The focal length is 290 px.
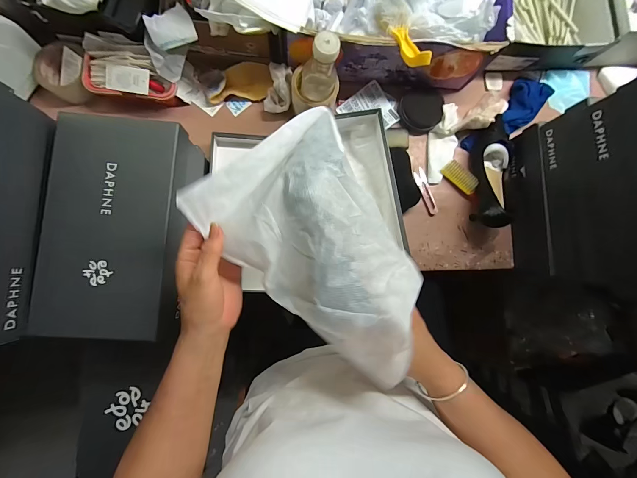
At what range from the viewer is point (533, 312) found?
1036 mm

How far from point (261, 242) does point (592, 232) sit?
0.528 m

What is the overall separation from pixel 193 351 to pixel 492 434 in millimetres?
316

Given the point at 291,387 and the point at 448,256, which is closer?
the point at 291,387

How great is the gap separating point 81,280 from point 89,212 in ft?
0.292

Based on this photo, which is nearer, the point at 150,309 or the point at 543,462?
the point at 543,462

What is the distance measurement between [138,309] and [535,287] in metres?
1.178

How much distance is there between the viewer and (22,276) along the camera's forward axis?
36.7 cm

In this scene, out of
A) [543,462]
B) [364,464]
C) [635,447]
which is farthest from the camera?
[635,447]

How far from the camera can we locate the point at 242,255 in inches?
12.18

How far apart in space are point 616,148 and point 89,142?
2.404 ft

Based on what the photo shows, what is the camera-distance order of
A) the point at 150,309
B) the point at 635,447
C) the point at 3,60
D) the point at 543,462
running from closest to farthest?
the point at 543,462
the point at 150,309
the point at 3,60
the point at 635,447

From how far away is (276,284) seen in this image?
31.1 cm

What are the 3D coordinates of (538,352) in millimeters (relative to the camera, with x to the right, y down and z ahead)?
(776, 401, 1030)

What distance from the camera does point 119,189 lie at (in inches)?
15.73

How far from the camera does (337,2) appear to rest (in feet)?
1.885

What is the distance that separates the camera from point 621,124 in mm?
408

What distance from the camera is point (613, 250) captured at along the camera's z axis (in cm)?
44.0

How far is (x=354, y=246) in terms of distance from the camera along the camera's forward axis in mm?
285

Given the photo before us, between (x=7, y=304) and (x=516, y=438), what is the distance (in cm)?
58.6

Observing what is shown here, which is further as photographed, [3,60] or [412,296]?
[3,60]

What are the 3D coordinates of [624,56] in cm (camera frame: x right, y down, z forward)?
(71.9, -42.8, 68.8)

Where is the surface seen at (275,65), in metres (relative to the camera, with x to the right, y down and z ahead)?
(-0.082, -0.327, 0.552)
